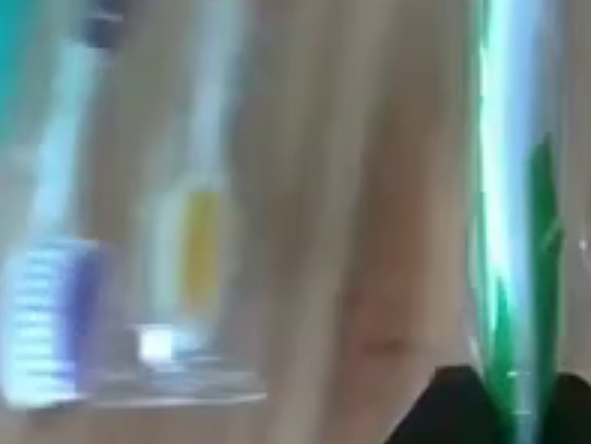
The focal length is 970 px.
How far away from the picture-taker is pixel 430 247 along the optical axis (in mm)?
193

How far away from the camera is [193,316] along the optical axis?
0.19 m

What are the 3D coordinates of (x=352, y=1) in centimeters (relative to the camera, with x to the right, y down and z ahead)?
(1.2, -4.3, 19.3)

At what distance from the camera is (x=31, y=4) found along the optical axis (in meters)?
0.19

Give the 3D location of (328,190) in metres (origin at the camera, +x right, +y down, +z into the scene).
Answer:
(0.007, -0.006, 0.192)

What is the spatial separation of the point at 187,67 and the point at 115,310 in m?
0.05

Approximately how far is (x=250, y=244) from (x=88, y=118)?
38 mm

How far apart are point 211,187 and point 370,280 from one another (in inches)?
1.41

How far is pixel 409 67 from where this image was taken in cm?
19.3

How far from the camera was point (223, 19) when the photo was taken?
191 millimetres

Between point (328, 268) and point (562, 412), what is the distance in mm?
105

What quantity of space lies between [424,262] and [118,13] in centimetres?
7.6

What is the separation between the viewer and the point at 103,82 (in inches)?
7.49

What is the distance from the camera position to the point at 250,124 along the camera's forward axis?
192mm

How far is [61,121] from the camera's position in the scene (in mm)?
190

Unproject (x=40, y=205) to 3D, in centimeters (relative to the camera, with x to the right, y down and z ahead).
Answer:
(-4.7, -0.3, 19.0)

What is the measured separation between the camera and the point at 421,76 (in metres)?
0.19
